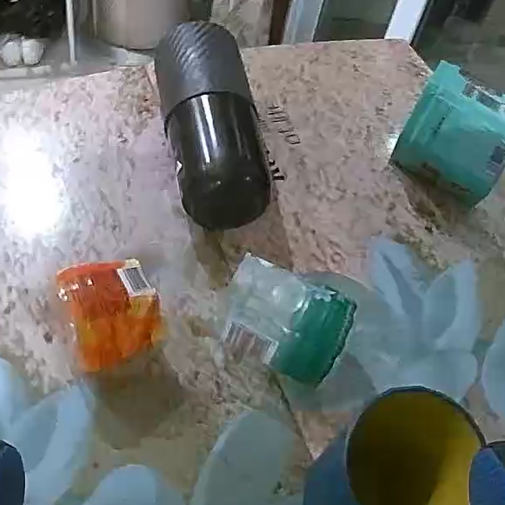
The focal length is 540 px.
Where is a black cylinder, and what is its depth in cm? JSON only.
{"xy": [201, 75], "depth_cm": 38.7}
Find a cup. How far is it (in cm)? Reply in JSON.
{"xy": [394, 478], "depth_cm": 30.1}
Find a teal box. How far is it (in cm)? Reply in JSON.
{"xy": [461, 133], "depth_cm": 39.8}
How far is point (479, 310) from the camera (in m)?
0.411
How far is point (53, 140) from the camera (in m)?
0.430
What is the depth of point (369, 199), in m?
0.449
